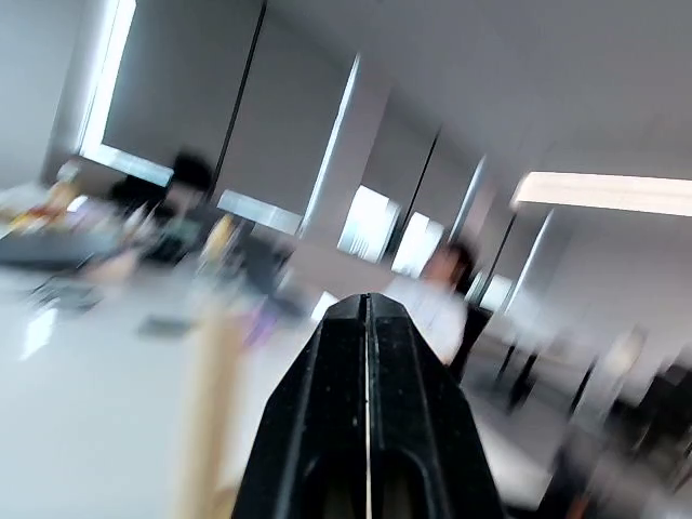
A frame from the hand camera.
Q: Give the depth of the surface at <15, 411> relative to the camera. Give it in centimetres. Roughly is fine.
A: 34
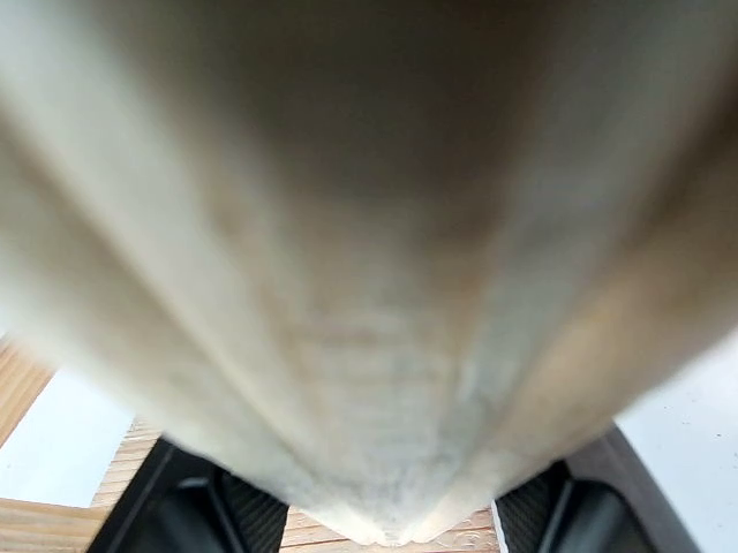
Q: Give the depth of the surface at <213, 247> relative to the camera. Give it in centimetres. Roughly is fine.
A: 5
